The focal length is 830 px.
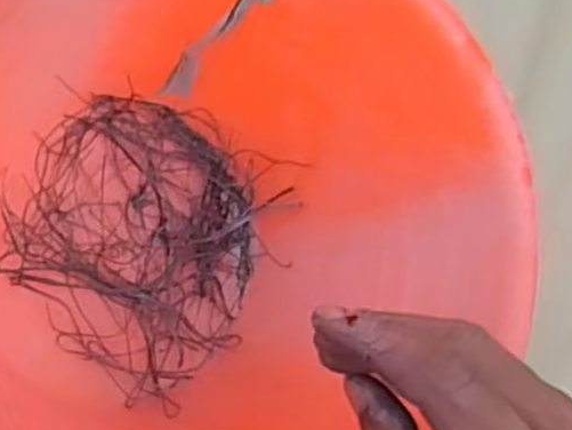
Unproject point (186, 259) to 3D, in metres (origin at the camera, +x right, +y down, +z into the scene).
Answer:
(-0.051, 0.022, 0.423)

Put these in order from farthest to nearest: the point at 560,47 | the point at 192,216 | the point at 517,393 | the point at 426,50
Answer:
1. the point at 560,47
2. the point at 192,216
3. the point at 426,50
4. the point at 517,393

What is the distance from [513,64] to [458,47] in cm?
20.0

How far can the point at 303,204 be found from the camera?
0.41m

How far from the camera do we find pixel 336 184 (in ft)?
1.30

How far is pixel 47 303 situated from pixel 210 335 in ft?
0.30

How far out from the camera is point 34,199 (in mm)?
389

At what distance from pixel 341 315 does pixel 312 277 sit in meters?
0.17

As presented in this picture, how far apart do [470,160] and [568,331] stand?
22.6 centimetres

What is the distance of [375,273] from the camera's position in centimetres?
38.9

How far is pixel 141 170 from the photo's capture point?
41.7 cm

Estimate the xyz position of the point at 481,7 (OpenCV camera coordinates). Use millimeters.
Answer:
(108, -117, 507)

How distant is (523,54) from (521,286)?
0.708 feet

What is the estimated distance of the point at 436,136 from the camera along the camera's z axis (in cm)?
35.1

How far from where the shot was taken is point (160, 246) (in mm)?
421

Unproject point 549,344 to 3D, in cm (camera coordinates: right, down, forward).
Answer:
(15.3, 7.8, 52.6)

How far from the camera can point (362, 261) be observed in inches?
15.48

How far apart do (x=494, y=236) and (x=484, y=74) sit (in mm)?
61

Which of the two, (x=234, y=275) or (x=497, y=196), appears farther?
(x=234, y=275)

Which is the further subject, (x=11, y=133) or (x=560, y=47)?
(x=560, y=47)

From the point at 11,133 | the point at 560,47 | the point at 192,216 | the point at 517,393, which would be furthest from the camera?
the point at 560,47

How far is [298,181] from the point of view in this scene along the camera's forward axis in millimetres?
412

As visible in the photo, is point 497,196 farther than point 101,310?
No
